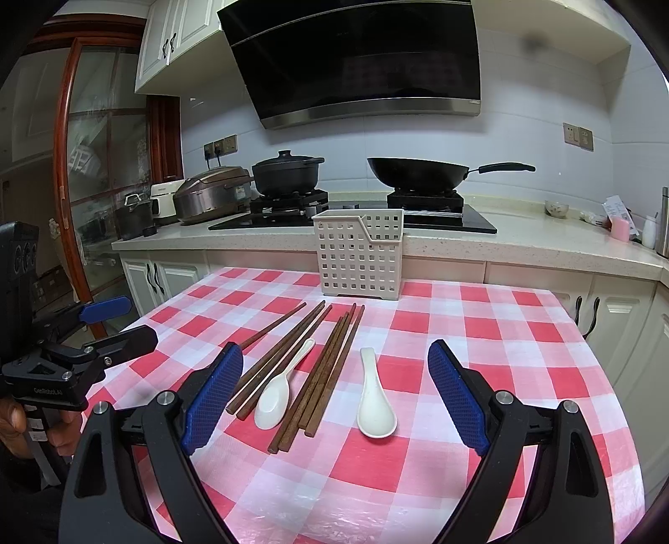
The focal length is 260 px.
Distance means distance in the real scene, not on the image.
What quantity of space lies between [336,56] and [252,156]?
673mm

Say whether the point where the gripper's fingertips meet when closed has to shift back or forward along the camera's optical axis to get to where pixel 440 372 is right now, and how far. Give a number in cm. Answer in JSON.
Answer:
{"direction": "back", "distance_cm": 2.8}

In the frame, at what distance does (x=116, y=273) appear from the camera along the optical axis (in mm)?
1091

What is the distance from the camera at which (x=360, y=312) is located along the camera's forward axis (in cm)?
40.8

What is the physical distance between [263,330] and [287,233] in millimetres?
252

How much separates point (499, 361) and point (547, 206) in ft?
2.87

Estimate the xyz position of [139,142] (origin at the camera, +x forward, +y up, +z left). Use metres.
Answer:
(1.107, 0.849, 1.239)

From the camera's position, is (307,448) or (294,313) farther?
(294,313)

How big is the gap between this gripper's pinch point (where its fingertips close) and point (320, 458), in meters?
0.13

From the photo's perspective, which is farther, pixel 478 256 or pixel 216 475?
pixel 478 256

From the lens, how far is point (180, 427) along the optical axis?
0.06 metres

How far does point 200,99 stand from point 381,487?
69.75 inches

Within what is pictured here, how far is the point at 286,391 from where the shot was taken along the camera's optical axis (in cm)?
24.2

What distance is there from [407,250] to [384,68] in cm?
70.5

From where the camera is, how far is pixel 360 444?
19.4 cm

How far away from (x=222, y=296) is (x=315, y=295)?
20.3 cm

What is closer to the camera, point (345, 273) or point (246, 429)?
point (246, 429)

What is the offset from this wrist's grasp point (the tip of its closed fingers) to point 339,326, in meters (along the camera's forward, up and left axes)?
(0.246, -0.037, -0.004)

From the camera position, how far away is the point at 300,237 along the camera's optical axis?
54.7cm

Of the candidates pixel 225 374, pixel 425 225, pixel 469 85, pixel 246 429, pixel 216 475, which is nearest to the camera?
pixel 225 374

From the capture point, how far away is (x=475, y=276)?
0.47 meters

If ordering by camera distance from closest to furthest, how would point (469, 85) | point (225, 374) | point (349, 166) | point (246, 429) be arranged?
point (225, 374)
point (246, 429)
point (469, 85)
point (349, 166)

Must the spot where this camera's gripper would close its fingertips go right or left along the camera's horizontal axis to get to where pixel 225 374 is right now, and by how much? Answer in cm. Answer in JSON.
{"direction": "left", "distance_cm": 4.6}

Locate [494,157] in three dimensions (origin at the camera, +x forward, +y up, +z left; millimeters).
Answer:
(806, 476, -630)

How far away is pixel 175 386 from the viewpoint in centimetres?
25.9

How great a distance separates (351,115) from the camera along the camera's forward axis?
877 millimetres

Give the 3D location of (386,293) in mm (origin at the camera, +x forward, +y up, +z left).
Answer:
(441, -28, -87)
